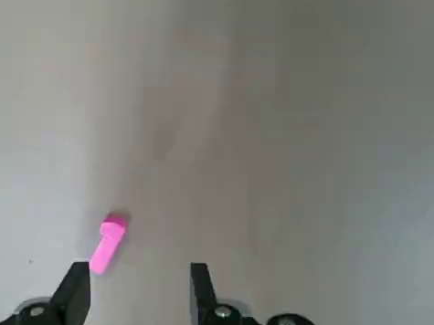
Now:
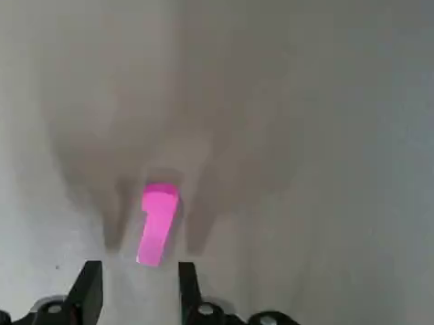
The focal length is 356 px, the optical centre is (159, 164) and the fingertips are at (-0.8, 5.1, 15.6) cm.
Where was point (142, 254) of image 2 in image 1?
[93, 266]
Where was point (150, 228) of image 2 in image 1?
[102, 246]
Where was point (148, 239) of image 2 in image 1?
[99, 254]
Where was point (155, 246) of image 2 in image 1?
[102, 261]
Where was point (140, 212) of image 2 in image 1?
[97, 235]
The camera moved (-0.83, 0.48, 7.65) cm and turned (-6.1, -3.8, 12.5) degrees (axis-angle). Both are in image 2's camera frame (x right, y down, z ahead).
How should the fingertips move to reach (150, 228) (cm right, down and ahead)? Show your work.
In image 1: (102, 246)
Lens distortion: small
Without the rotation = (102, 246) rotated by (6.1, 3.8, -12.5) degrees = (141, 214)
Parallax in y = 214 − 228 = -14 px
Pixels from centre = 214 − 164 = 50 px
Depth = (focal length × move down − pixels from centre × move ahead) ÷ parallax = (356 × 0.48 − 50 × 7.65) ÷ (-14) = (170.88 − 382.5) ÷ (-14) = -211.62 ÷ (-14) = 15.1 cm
Right of the camera = (x − centre x) × depth ÷ focal length = (150 − 159) × 15.1 ÷ 356 = -0.4 cm
Down from the camera = (y − centre y) × depth ÷ focal length = (228 − 164) × 15.1 ÷ 356 = 2.7 cm
Offset = (right, down, depth) − fingertips = (-0.4, 2.7, 15.1) − (-0.8, 5.1, 15.6) = (0.4, -2.4, -0.5) cm
Between the fingers? no
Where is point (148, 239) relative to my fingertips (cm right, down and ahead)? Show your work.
In image 1: (99, 254)
Lens distortion: small
Without the rotation = (99, 254) rotated by (6.1, 3.8, -12.5) degrees = (140, 222)
Parallax in y = 222 − 239 = -17 px
Pixels from centre = 222 − 164 = 58 px
Depth = (focal length × move down − pixels from centre × move ahead) ÷ parallax = (356 × 0.48 − 58 × 7.65) ÷ (-17) = (170.88 − 443.7) ÷ (-17) = -272.82 ÷ (-17) = 16.0 cm
Right of the camera = (x − centre x) × depth ÷ focal length = (148 − 159) × 16.0 ÷ 356 = -0.5 cm
Down from the camera = (y − centre y) × depth ÷ focal length = (239 − 164) × 16.0 ÷ 356 = 3.4 cm
Offset = (right, down, depth) − fingertips = (-0.5, 3.4, 16.0) − (-0.8, 5.1, 15.6) = (0.3, -1.7, 0.4) cm
Between the fingers? maybe
